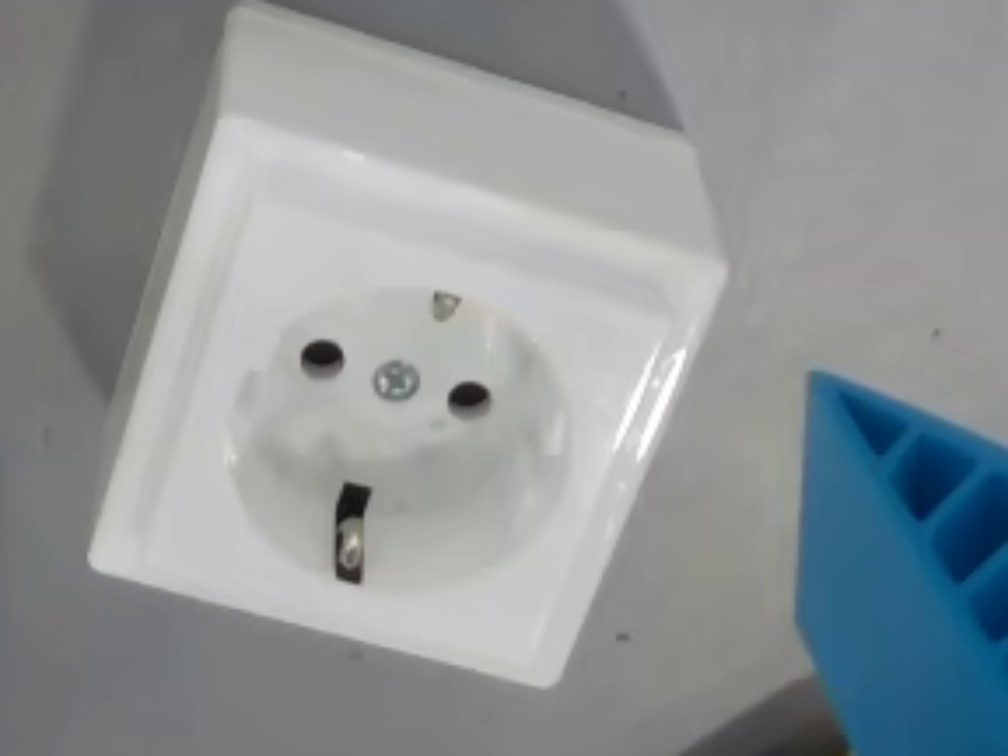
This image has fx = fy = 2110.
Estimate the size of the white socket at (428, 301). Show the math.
Physical size: about 7.3 cm
Edges: (327, 630), (498, 79)
Apparent size = sqrt((498 - 327)^2 + (630 - 79)^2) = 577 px
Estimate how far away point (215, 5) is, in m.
0.272
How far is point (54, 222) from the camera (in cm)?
28.5
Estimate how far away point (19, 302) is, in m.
0.290
